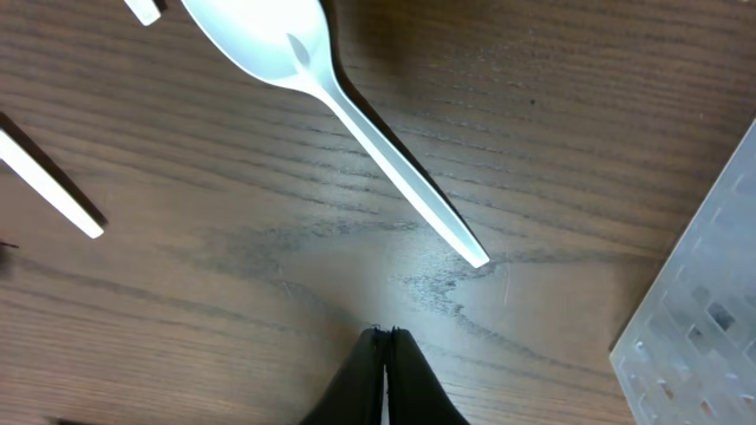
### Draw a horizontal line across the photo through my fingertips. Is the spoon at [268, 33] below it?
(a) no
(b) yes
(a)

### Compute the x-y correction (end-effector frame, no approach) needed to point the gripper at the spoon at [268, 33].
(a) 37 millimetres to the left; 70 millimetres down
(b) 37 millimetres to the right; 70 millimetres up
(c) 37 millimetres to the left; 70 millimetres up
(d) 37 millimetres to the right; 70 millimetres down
(c)

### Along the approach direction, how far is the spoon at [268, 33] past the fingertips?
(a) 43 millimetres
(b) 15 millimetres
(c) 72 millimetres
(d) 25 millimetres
(c)

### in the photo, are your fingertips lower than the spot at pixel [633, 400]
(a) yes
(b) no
(b)

